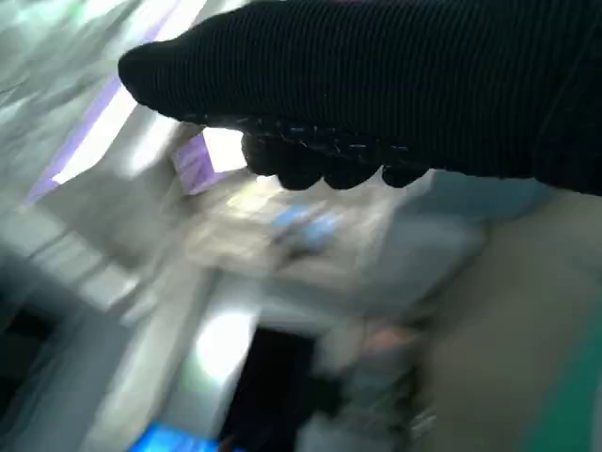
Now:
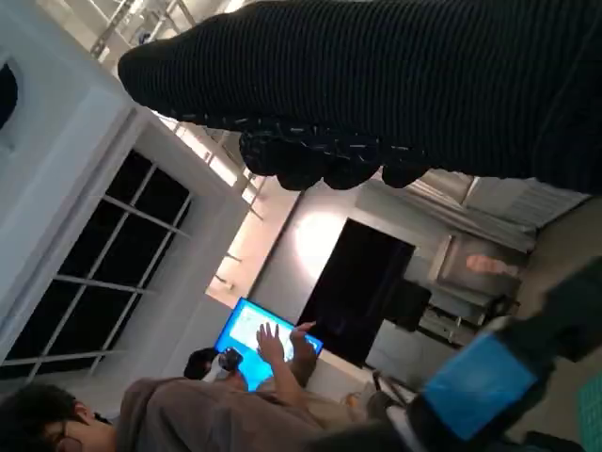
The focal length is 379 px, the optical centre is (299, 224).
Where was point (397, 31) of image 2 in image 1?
on the gripper
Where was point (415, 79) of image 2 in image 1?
on the gripper
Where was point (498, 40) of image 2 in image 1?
on the gripper
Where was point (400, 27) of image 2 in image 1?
on the gripper
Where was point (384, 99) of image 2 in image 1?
on the gripper
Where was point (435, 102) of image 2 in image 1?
on the gripper
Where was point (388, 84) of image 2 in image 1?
on the gripper
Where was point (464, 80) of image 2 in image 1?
on the gripper
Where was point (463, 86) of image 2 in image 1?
on the gripper
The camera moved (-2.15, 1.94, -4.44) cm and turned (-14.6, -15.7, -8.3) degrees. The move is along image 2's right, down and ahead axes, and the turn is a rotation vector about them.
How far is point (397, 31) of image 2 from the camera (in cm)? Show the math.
In image 1: it moves with the camera, so can't triangulate
Depth by eye ~ 6.3 cm
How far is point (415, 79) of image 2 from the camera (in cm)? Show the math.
In image 1: it moves with the camera, so can't triangulate
Depth by eye ~ 6.2 cm
